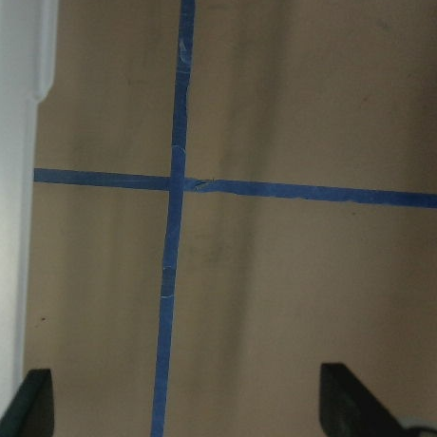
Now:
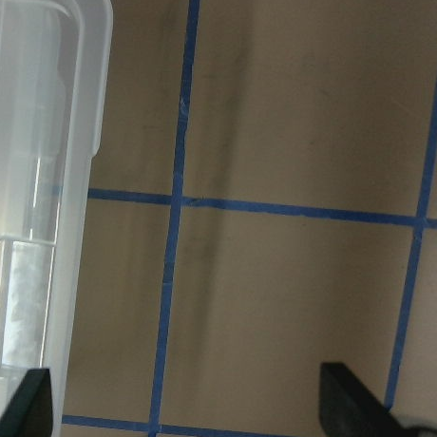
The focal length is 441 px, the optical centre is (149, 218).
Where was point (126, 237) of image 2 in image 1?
[110, 235]
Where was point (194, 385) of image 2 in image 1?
[205, 426]
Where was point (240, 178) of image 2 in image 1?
[265, 151]
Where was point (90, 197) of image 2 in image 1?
[58, 181]
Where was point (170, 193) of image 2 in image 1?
[168, 174]
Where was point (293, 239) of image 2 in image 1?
[337, 234]
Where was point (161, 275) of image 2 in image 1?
[159, 286]
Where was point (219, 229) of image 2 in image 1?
[237, 222]
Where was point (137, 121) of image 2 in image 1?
[119, 74]
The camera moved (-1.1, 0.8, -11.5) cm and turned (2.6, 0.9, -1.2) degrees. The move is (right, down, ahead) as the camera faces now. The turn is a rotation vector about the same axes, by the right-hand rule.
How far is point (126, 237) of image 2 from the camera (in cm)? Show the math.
Same point in image 1: (110, 235)
Lens distortion: small
Corrected for the turn = (110, 235) rotated by (-2.6, -0.9, 1.2) degrees = (102, 254)
Shift in x = 102 - 126 = -24 px
Pixels from centre = 102 - 149 = -47 px
Depth = (focal length · move right - pixels from centre · move ahead) / shift = (441 · (-1.1) - (-47) · (-11.5)) / (-24) = (-485.1 - 540.5) / (-24) = -1025.6 / (-24) = 42.7 cm
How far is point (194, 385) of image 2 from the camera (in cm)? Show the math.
Same point in image 1: (205, 426)
Lens distortion: small
Corrected for the turn = (205, 426) rotated by (-2.6, -0.9, 1.2) degrees = (195, 452)
Shift in y = 452 - 385 = 67 px
Pixels from centre = 452 - 218 = 234 px
Depth = (focal length · move down - pixels from centre · move ahead) / shift = (441 · 0.8 - 234 · (-11.5)) / 67 = (352.8 - (-2691)) / 67 = 3043.8 / 67 = 45.4 cm
